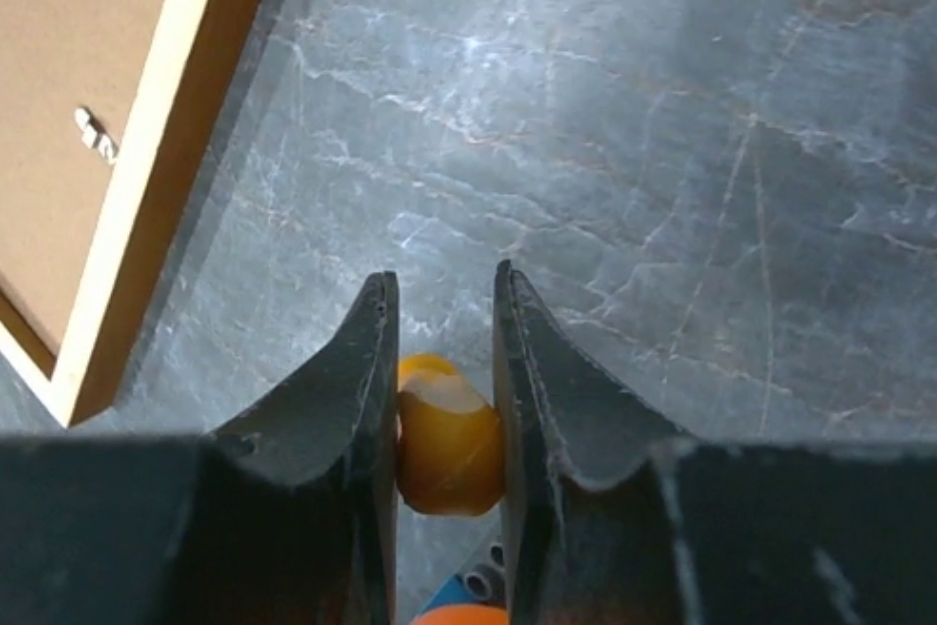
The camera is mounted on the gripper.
Question: Am I, at my fingertips, closer than 6.1 centimeters to the small screwdriver near (x=446, y=437)? Yes or no?
Answer: yes

